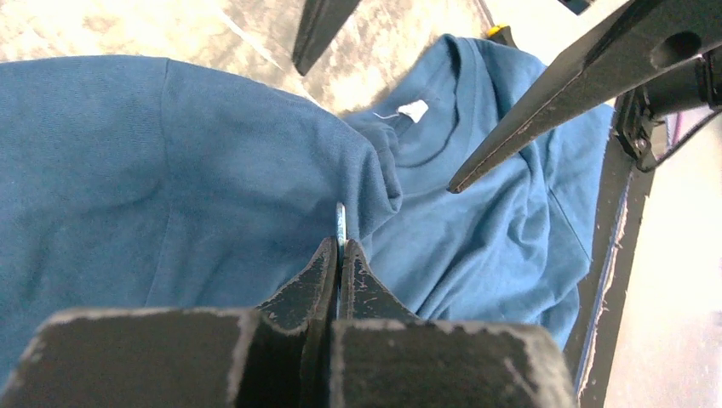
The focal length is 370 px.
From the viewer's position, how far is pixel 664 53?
0.10 m

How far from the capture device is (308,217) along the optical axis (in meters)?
0.18

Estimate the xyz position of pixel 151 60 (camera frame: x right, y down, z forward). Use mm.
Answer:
(-87, -61, 152)

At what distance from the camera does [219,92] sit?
15.9cm

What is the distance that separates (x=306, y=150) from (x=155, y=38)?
9.7cm

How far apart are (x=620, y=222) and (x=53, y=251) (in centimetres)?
52.3

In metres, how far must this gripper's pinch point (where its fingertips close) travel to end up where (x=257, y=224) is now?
0.06

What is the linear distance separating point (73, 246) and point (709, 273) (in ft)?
2.79

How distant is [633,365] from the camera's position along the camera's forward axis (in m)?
0.43

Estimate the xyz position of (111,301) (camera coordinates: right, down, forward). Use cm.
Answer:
(-10.9, 4.2, 15.9)

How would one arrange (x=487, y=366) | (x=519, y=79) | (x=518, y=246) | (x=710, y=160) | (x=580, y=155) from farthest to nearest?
(x=710, y=160), (x=580, y=155), (x=518, y=246), (x=519, y=79), (x=487, y=366)

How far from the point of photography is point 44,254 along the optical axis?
0.15 m

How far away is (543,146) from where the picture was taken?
329 mm

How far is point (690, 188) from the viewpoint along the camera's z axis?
1.934 feet

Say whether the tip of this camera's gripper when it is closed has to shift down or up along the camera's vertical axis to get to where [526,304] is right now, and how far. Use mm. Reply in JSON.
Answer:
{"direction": "down", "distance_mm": 66}

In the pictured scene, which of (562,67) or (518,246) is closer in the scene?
(562,67)

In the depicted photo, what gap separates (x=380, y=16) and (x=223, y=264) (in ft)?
0.66

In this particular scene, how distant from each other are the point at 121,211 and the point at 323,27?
11.9cm

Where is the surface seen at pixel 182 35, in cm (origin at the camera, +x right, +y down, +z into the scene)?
(-9.1, -8.8, 18.7)

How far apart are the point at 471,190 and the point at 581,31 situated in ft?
0.99

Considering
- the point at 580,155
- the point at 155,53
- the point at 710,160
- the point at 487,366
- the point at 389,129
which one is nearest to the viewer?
the point at 487,366

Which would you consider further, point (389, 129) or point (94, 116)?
point (389, 129)

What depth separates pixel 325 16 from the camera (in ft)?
0.44

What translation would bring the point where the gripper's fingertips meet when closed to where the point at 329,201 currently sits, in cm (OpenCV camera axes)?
(-0.8, -2.0, 2.5)

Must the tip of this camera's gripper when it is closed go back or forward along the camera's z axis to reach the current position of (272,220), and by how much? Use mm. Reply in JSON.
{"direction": "forward", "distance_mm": 34}

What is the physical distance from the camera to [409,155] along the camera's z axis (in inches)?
10.31

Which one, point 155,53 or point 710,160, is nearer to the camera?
point 155,53
